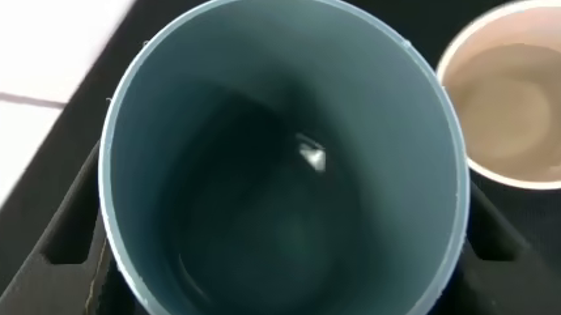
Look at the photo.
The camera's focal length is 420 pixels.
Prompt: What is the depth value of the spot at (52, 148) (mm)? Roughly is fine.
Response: 401 millimeters.

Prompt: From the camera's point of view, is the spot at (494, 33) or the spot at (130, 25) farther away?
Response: The spot at (130, 25).

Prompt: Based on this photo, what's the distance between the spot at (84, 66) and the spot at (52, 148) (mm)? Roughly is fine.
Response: 91 millimeters.

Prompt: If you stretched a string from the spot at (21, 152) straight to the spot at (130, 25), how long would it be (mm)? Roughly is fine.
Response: 172 millimeters.

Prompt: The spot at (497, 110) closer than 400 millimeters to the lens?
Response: Yes.

